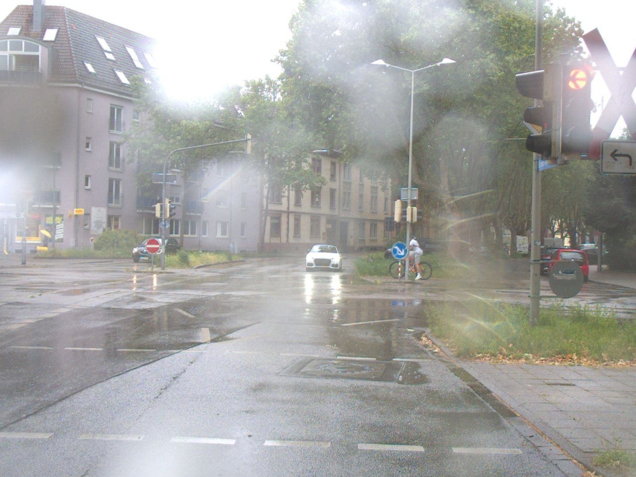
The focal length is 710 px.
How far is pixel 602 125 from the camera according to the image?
7.00 m

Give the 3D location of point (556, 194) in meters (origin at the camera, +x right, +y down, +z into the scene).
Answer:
(2.41, -0.43, 7.22)

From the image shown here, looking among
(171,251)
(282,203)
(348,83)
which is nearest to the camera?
(171,251)

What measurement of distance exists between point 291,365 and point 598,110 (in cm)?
426

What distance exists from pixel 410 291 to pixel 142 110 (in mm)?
34387

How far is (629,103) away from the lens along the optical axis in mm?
7008

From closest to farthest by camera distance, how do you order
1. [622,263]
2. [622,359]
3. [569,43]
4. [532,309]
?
[569,43] < [622,359] < [532,309] < [622,263]

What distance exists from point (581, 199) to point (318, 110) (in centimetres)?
3519

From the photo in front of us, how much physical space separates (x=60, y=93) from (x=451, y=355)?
162 ft

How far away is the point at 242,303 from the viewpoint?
610 inches

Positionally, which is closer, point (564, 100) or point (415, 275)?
point (564, 100)

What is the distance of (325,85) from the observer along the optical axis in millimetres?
33557

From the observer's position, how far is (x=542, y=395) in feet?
23.2

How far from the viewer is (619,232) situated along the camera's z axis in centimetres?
4147

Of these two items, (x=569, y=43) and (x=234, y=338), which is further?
(x=234, y=338)

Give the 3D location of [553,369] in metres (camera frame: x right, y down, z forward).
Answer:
(2.84, 1.50, 8.61)

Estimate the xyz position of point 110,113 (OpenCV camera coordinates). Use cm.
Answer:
(-1616, -927, 5546)

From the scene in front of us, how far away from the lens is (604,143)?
7004 millimetres

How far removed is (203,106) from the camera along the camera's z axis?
5216 cm

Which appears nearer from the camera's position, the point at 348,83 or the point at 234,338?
the point at 234,338

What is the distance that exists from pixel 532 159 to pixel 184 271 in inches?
953

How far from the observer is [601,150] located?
7.00 meters

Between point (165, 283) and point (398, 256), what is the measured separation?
980 centimetres
